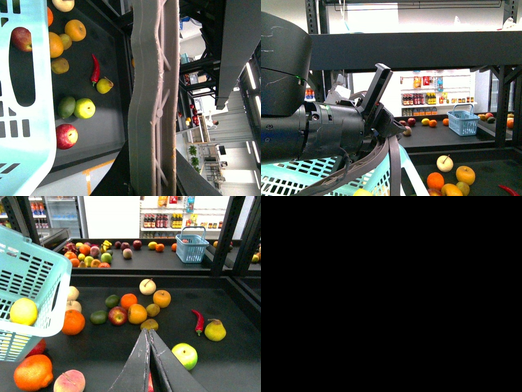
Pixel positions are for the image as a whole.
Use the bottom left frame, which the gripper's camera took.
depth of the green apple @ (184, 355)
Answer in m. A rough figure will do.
0.52 m, roughly.
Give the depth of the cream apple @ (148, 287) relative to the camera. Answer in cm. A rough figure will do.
90 cm.
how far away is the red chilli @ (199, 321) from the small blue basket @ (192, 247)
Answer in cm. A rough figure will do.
About 76 cm apart.
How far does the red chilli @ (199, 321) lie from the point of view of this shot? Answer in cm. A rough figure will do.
Estimated at 71 cm.
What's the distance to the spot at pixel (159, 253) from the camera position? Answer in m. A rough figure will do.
That's 1.54 m.
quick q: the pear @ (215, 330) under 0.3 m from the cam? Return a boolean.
False
